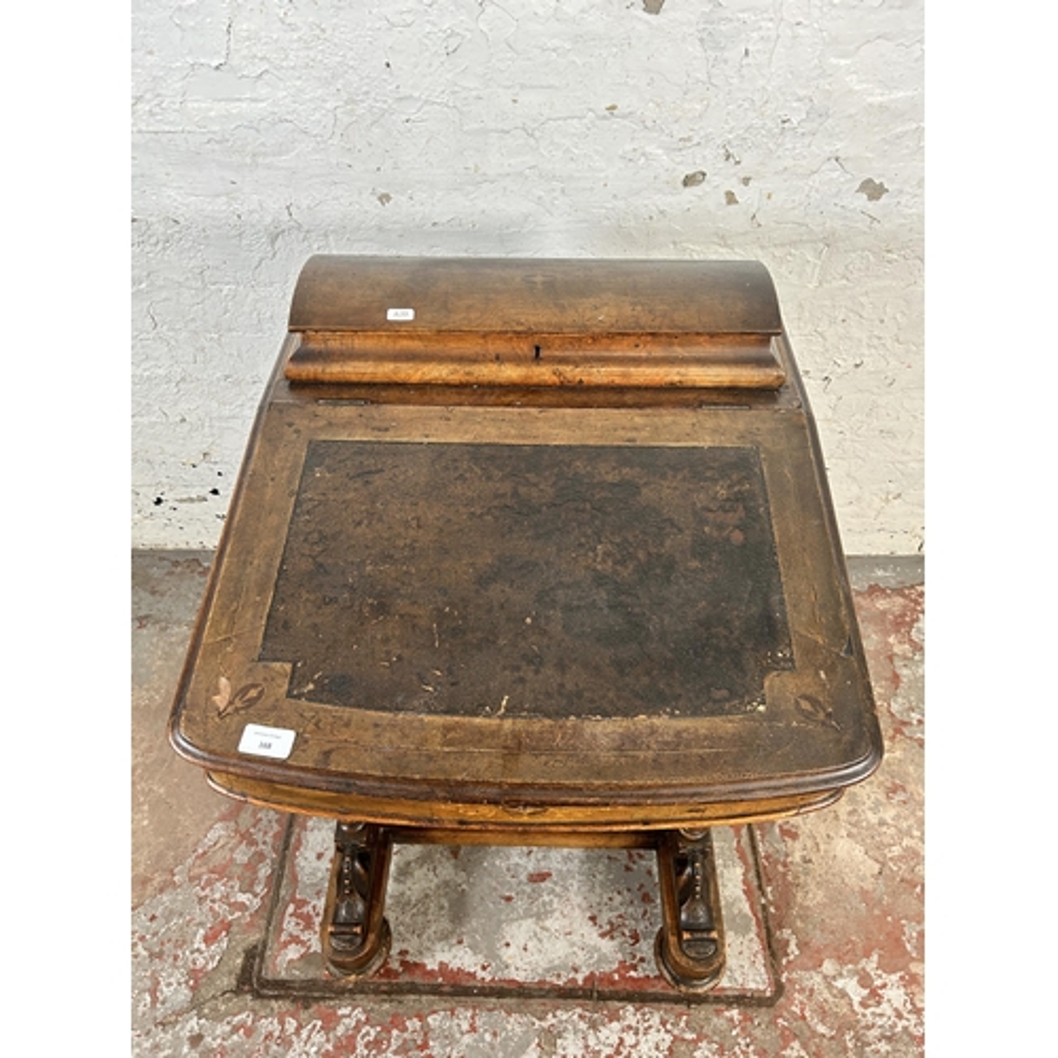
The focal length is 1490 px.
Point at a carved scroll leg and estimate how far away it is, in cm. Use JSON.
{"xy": [688, 913], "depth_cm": 155.9}
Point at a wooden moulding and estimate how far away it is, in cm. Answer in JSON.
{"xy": [513, 815], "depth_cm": 119.2}
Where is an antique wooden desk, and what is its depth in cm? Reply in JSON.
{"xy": [527, 580], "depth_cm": 128.4}
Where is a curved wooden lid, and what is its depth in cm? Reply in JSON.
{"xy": [536, 320], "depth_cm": 143.2}
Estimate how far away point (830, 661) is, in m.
1.241
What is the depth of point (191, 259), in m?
1.709
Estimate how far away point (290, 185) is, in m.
1.634
